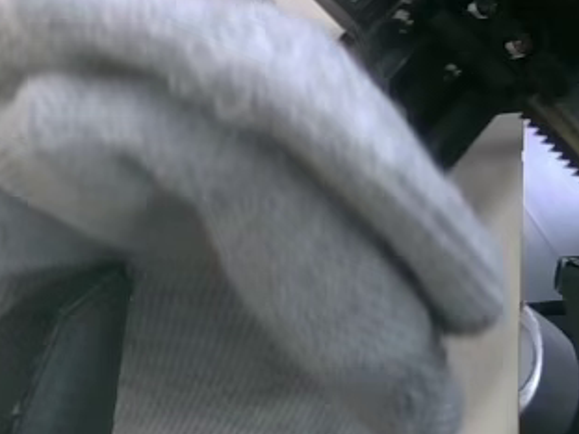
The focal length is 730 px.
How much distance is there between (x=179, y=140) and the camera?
0.244ft

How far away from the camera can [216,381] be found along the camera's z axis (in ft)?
0.353

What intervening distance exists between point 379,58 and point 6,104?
0.262 ft

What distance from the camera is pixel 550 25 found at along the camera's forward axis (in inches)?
5.61

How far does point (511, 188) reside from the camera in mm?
227

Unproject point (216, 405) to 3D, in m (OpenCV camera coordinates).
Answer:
(-0.011, 0.028, 0.109)

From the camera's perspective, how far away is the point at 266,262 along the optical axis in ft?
0.262

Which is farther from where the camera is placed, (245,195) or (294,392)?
(294,392)

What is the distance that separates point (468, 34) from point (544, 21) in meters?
0.015

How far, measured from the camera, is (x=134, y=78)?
76mm

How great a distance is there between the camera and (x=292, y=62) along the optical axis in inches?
2.83

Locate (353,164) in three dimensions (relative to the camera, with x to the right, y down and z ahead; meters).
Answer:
(0.006, -0.005, 0.072)

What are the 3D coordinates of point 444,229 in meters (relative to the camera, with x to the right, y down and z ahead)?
(0.016, 0.001, 0.078)

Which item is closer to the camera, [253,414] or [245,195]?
[245,195]

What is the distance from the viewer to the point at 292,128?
0.234 ft

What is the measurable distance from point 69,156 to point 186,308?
34 millimetres

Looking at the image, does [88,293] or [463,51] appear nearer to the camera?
[88,293]

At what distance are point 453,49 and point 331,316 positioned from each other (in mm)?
82

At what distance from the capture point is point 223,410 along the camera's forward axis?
110mm

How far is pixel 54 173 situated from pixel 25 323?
0.052ft

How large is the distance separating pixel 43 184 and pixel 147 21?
21 millimetres
